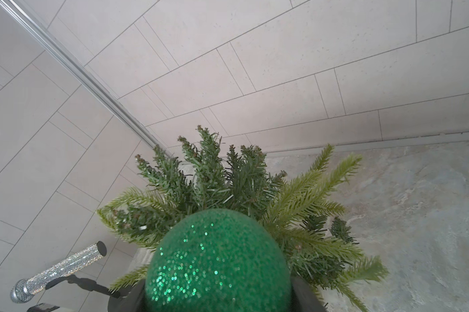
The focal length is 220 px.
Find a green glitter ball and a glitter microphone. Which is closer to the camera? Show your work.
Green glitter ball: at (217, 287), depth ≈ 6.9 cm
Glitter microphone: at (27, 287), depth ≈ 53.6 cm
Compare the depths: 6.9 < 53.6
Answer: green glitter ball
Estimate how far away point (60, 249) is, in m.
0.682
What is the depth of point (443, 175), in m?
0.404
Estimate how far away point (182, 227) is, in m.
0.084
